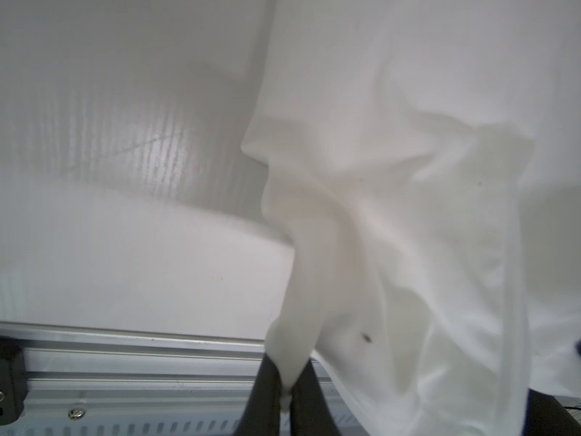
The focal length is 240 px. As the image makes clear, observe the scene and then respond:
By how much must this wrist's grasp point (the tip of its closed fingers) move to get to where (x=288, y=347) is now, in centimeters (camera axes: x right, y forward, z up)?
(0.1, -1.1, 0.6)

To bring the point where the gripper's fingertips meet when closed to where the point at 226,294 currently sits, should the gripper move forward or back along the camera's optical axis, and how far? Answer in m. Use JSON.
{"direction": "forward", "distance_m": 0.059}

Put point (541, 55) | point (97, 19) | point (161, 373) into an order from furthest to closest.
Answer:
point (161, 373), point (541, 55), point (97, 19)

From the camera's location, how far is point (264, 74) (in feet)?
0.32

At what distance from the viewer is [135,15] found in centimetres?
8.2

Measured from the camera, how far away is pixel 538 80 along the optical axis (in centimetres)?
11.8

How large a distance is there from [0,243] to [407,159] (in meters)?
0.20

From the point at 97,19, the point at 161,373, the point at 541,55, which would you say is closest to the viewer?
the point at 97,19

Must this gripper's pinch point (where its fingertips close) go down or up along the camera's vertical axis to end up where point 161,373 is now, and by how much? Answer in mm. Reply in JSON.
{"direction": "down", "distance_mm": 59}

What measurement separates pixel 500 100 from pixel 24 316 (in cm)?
26.9

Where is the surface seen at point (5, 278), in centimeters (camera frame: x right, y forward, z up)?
(-14.3, 12.0, -2.8)

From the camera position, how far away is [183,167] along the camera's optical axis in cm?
11.0

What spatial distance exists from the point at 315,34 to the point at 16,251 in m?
0.16

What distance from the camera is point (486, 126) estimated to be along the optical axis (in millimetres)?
121

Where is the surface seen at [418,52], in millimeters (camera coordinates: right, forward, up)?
(54, 102, 65)

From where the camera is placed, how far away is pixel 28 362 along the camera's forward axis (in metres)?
0.15

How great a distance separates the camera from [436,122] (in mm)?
115

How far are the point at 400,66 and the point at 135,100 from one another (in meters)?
0.11

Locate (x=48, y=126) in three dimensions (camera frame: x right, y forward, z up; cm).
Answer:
(-9.4, 9.2, 3.3)

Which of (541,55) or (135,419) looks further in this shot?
(135,419)

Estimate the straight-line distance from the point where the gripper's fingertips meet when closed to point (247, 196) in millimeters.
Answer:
68

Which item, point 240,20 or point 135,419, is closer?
point 240,20

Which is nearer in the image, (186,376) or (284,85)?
(284,85)

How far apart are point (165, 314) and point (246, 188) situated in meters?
0.10

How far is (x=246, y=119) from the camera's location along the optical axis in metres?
0.10

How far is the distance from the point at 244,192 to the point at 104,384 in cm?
17.3

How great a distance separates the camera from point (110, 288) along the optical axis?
0.14 meters
